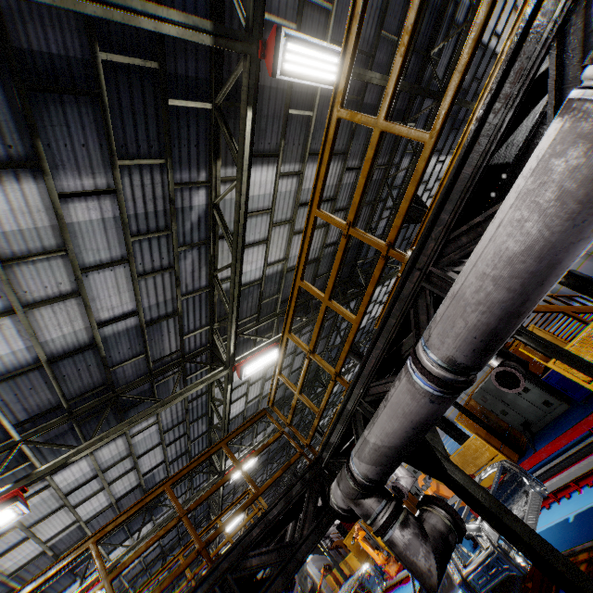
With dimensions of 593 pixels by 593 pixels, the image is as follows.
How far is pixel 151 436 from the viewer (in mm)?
9977

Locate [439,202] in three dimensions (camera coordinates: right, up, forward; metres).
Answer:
(1.16, 0.76, 2.39)

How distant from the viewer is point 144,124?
5.02 metres

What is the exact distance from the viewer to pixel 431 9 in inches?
332

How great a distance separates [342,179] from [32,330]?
8809 millimetres

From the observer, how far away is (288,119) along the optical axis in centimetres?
702

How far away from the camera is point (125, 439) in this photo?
9.10 m

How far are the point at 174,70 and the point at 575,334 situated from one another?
683 inches

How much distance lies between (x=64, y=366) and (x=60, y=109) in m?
4.95

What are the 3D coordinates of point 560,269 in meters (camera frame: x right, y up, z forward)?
(1.50, 0.16, 1.69)

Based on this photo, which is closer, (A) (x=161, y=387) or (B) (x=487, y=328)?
(B) (x=487, y=328)

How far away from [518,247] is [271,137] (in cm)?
657

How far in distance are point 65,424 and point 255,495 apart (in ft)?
18.4

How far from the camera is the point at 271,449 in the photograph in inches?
829

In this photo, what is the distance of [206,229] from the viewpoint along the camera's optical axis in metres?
7.05

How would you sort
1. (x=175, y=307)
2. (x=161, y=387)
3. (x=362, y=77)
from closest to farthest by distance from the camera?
(x=362, y=77) < (x=175, y=307) < (x=161, y=387)

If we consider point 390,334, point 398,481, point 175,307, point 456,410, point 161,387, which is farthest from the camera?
point 456,410

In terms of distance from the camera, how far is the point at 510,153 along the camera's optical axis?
10.7 ft

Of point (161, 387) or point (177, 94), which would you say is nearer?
point (177, 94)

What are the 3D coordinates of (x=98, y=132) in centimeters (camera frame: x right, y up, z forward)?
(-310, 258, 464)

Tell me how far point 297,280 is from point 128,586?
21.0m

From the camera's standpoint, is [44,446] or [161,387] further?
[161,387]

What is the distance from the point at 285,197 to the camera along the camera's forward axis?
8.38 meters
